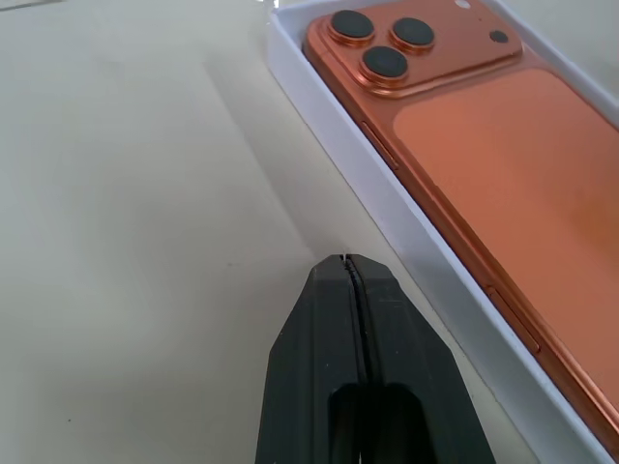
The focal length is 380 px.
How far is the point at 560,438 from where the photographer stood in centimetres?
8.3

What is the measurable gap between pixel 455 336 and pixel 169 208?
85mm

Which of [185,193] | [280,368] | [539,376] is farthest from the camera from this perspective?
[185,193]

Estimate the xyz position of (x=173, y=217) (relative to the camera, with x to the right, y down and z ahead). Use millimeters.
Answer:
(-37, -5, 106)

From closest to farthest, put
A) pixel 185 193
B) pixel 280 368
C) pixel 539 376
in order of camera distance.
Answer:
pixel 280 368 < pixel 539 376 < pixel 185 193

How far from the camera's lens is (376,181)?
10.6 cm

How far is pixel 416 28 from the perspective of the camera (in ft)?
0.399

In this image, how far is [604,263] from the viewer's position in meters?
0.096

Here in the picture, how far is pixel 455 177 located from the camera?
0.331 ft

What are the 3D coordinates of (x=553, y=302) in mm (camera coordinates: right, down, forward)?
(58, 16, 88)

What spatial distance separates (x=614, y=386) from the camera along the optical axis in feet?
0.262

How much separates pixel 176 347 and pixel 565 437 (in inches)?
3.54

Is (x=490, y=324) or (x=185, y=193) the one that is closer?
(x=490, y=324)

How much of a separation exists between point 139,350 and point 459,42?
13.3 cm

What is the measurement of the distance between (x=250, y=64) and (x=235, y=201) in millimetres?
59

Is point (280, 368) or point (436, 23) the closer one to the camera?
point (280, 368)

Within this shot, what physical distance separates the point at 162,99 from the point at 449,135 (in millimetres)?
91

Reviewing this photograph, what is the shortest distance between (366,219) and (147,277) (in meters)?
0.063

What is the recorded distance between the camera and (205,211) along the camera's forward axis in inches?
4.26

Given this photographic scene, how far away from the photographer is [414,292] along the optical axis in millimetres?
103

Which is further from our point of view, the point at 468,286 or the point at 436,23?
the point at 436,23

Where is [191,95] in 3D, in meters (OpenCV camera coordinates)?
(-0.039, -0.047, 0.127)

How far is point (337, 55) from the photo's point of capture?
0.115 m
